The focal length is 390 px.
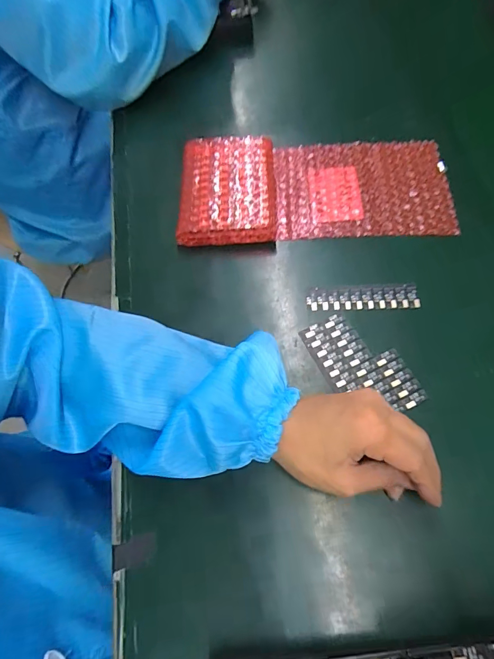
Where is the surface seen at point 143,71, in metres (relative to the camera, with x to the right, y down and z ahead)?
(-0.123, -0.305, 0.466)

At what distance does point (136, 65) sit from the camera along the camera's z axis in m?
0.46

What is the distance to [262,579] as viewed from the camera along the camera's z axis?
0.28 m

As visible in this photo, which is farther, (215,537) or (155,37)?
(155,37)

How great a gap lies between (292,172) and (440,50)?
4.291 ft

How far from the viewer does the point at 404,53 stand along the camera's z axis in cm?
129.6

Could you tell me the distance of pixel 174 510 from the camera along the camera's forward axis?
305mm

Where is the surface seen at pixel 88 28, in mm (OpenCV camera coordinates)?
(-170, -323, 423)

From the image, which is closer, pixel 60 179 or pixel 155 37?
pixel 155 37

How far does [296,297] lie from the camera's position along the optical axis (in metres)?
0.37

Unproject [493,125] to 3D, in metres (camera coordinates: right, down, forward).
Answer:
(0.923, -0.764, 1.479)

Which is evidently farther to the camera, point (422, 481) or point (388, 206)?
point (388, 206)

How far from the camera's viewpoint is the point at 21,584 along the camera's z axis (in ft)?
0.89

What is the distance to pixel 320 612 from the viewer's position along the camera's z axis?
26.9 centimetres

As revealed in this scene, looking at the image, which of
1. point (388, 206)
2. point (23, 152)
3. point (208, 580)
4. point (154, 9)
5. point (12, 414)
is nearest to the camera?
point (208, 580)

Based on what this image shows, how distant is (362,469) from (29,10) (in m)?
0.55

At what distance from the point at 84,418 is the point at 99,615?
17.7 cm

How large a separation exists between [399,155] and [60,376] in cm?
40.2

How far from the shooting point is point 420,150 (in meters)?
0.43

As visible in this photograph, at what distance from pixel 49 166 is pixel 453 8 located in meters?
1.31

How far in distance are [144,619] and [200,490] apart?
90 mm

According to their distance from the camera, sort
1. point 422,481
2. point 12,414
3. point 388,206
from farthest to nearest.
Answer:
point 388,206 > point 12,414 > point 422,481

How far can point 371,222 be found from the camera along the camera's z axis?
0.39 m
